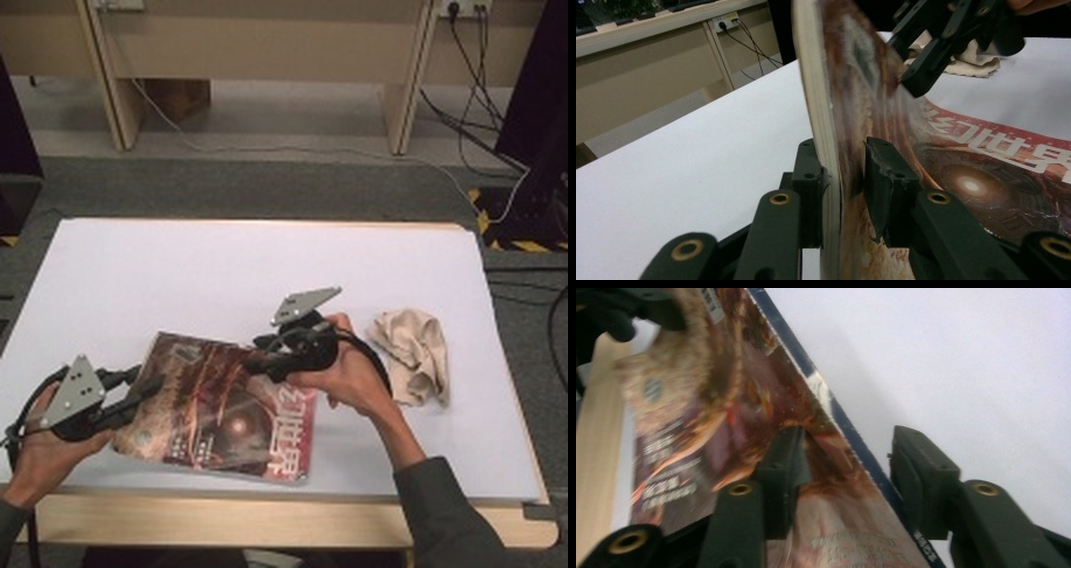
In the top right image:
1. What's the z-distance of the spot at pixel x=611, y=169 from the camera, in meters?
0.328 m
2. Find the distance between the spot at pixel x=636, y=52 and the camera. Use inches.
46.4 in
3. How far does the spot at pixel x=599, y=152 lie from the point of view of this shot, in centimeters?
138.5 cm
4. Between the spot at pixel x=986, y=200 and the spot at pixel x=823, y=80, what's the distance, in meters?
0.173 m
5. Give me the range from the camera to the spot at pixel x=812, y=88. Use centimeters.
8.6 cm
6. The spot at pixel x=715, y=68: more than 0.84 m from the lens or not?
yep
